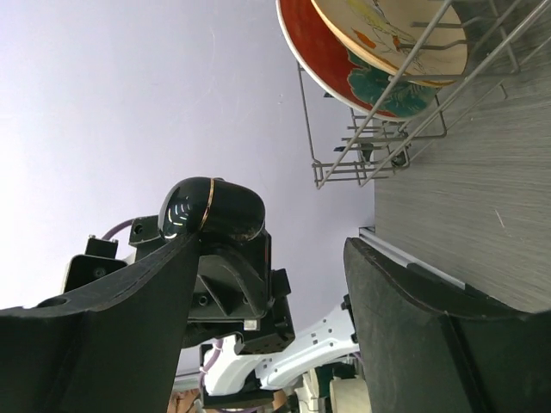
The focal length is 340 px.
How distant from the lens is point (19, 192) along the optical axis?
0.633 m

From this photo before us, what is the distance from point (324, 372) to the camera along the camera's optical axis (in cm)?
87.9

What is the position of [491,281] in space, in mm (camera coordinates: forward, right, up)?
(404, 260, -92)

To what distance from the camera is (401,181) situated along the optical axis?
1.908ft

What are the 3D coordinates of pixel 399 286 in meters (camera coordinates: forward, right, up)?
(0.089, 0.033, -0.022)

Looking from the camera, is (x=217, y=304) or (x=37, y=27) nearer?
(x=217, y=304)

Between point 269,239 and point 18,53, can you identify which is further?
point 18,53

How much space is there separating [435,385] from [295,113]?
672 mm

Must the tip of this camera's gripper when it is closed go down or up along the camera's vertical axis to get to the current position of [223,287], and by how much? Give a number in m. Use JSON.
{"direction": "down", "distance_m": 0.031}

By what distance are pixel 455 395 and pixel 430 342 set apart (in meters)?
0.010

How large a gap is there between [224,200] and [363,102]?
0.252 meters

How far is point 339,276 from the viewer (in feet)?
2.565

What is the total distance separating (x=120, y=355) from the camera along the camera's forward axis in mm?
76

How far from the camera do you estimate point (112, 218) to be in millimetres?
672

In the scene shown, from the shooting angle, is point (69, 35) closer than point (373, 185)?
Yes

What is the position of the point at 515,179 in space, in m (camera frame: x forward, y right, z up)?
(0.356, 0.255, 0.028)

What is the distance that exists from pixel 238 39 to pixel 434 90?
0.419 metres

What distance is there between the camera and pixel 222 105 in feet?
2.207

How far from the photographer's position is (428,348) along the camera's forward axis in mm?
69

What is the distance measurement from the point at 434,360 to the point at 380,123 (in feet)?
1.994

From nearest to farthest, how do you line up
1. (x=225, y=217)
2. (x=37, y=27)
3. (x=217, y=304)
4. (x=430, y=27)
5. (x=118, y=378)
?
(x=118, y=378), (x=225, y=217), (x=217, y=304), (x=430, y=27), (x=37, y=27)

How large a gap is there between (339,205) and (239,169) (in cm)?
23.5

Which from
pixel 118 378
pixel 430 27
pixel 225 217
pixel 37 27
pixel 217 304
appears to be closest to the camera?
pixel 118 378

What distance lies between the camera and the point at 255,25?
65.7 cm

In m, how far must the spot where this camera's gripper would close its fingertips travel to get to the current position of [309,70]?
0.222

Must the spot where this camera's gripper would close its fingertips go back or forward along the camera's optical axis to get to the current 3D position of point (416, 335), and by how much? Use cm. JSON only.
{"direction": "back", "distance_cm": 7.4}

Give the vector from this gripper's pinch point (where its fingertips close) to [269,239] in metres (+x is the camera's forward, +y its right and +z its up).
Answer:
(0.085, -0.003, -0.005)
